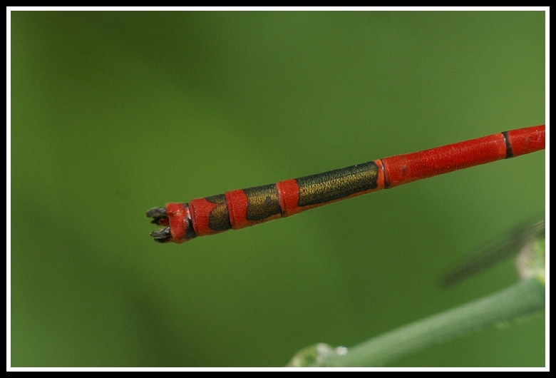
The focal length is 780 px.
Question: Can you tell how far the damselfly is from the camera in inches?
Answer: 1.3

